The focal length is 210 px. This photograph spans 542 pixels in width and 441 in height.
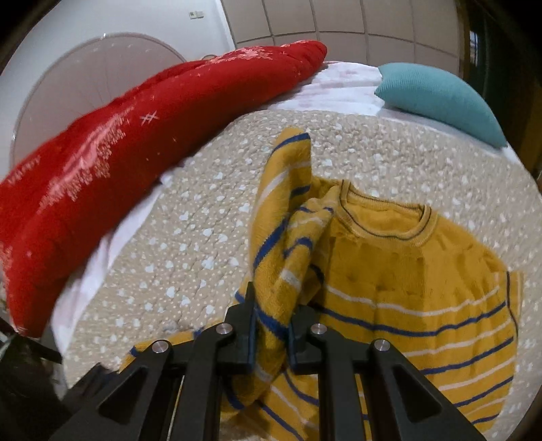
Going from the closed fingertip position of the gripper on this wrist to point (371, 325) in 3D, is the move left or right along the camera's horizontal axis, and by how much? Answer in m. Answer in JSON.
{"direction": "right", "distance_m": 0.096}

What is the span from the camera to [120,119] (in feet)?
1.009

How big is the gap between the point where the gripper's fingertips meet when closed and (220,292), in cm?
11.8

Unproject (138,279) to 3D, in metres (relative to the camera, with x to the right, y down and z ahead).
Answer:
(-0.188, 0.067, 0.258)

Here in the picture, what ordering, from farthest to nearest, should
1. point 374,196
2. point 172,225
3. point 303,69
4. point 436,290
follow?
point 303,69, point 172,225, point 374,196, point 436,290

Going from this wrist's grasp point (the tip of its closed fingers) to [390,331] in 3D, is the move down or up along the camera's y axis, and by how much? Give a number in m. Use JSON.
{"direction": "down", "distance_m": 0.055}

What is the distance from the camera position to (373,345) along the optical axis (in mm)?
67

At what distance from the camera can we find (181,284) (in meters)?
0.244

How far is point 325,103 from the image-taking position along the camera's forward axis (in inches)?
19.35

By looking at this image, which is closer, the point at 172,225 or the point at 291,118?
the point at 172,225

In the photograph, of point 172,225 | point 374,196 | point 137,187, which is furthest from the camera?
point 137,187

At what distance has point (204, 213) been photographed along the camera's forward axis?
0.986 feet

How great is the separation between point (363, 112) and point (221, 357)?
0.578 m

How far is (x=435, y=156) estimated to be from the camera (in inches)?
10.38

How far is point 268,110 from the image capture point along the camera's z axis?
455 mm

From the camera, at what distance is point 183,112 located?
0.350 metres

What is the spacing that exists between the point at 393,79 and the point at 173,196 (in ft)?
1.987

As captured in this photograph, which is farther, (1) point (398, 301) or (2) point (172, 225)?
(2) point (172, 225)

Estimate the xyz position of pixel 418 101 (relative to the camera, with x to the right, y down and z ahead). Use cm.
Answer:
(38.5, -33.5, 34.3)

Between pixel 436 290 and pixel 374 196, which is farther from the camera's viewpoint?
pixel 374 196

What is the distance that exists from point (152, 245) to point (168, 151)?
0.204 metres

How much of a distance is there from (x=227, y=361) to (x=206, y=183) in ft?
1.039

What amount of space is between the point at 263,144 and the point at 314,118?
12.4 cm

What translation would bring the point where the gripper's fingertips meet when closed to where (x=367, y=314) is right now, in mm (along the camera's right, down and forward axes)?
(92, 39, 39)

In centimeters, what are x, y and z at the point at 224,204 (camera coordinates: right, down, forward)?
(-6.5, -4.3, 30.9)

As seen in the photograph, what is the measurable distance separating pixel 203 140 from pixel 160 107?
0.434ft

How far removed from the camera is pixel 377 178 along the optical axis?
0.919 ft
